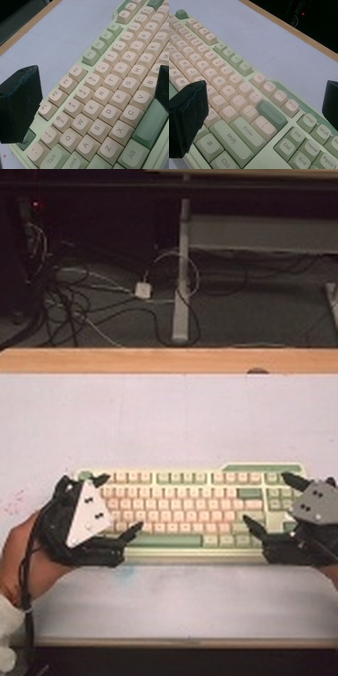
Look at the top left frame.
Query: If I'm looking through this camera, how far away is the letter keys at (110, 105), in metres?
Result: approx. 0.152 m
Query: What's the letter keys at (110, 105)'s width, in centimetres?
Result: approx. 1.5 cm
